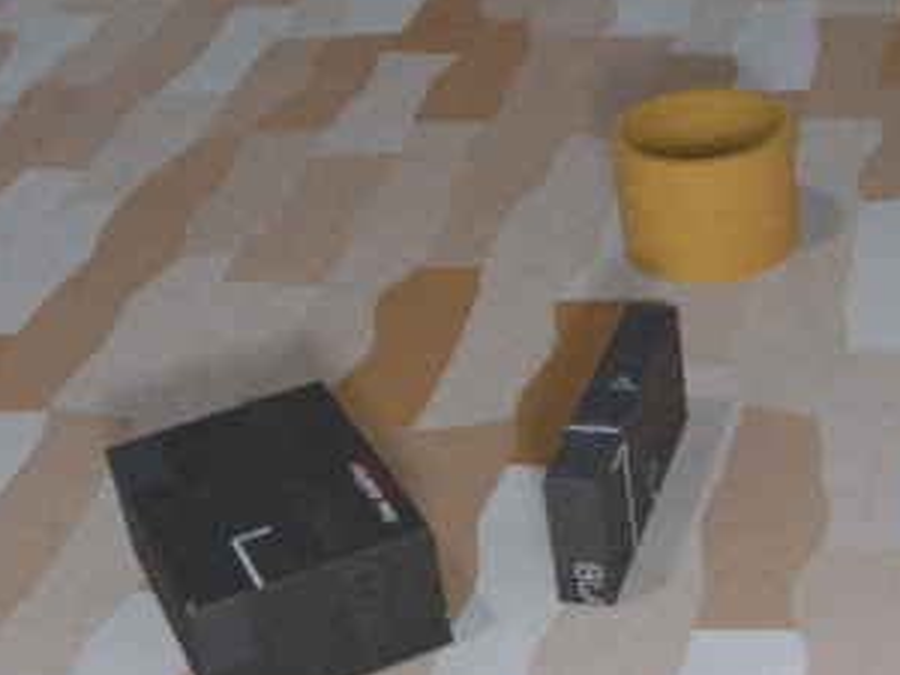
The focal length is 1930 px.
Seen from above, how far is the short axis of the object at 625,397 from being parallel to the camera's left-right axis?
~23 deg
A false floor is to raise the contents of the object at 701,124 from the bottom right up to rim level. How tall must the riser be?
~4.2cm
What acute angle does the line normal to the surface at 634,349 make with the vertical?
~1 deg
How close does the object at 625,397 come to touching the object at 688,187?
~8.5cm
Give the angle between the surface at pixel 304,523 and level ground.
~0 deg
